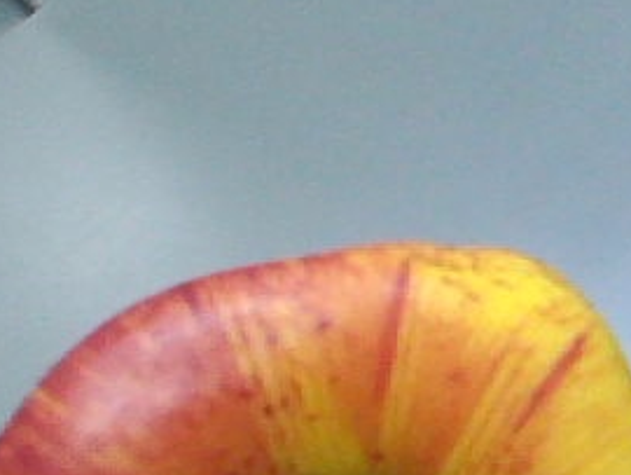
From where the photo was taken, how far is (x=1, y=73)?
5.145 ft

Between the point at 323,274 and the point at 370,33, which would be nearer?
the point at 323,274

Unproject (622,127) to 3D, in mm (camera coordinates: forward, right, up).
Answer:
(1309, 350, 126)

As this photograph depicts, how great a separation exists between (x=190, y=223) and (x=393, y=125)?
0.27 metres

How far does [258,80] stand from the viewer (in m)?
1.46

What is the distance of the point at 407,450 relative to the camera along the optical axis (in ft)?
0.31

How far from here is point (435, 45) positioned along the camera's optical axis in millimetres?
1426

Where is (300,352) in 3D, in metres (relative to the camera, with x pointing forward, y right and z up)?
(0.094, -0.001, -0.009)

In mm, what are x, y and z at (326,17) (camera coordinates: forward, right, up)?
(1489, 14, 283)

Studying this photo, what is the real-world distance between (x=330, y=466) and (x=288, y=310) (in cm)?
1.3

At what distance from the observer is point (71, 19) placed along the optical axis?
159.1 cm

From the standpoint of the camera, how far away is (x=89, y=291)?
136.4 cm

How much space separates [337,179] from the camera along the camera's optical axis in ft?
4.47

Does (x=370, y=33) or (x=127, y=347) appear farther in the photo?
(x=370, y=33)

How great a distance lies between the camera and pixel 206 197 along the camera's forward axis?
139.0 cm

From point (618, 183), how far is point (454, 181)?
0.18m

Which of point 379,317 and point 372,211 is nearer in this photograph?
point 379,317

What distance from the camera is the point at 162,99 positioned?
1.49 m

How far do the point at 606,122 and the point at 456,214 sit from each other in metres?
0.20

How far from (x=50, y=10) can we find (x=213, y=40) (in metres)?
0.26

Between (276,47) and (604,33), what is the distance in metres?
0.41
